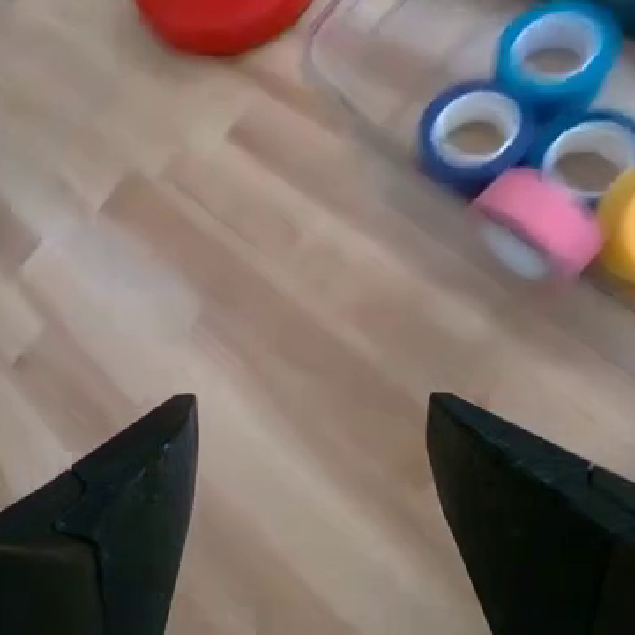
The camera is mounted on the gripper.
Is the tape @ x=521, y=131 at a distance of less than 20 cm from the tips of the gripper fingers? (Y/N)
Answer:
N
